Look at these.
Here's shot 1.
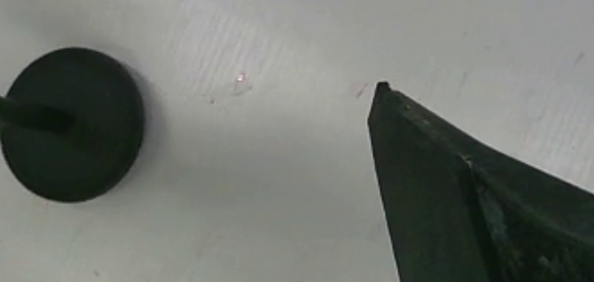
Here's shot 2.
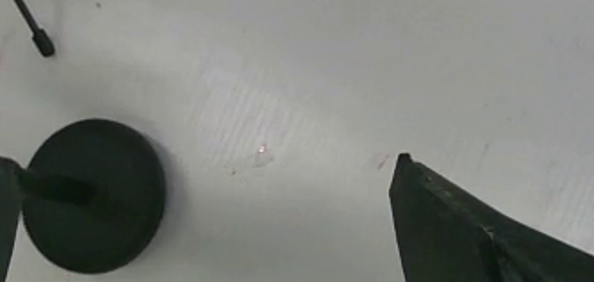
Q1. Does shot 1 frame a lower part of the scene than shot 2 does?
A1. yes

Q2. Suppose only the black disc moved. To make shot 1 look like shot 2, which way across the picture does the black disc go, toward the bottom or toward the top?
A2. toward the bottom

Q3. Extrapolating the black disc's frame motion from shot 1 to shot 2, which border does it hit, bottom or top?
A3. bottom

